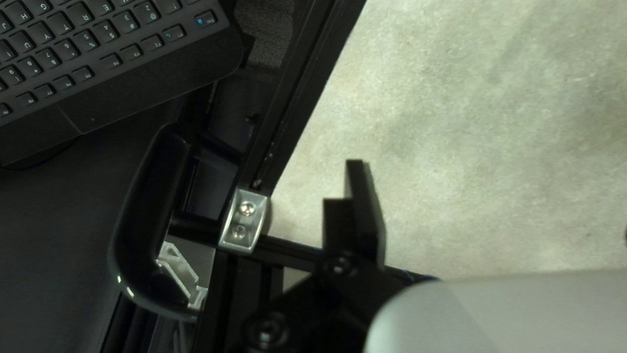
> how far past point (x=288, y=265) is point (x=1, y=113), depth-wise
13.7 centimeters
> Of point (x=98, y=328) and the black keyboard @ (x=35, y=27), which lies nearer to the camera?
the black keyboard @ (x=35, y=27)
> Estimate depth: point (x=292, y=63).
21.7 centimeters
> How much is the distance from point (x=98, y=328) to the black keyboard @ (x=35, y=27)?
38.2 centimeters
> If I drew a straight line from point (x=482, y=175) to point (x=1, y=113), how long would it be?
39.7 centimeters
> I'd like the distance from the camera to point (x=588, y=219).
28.4 centimeters
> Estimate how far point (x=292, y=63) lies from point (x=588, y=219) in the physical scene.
19.8 centimeters
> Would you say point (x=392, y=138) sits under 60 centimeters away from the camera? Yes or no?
yes
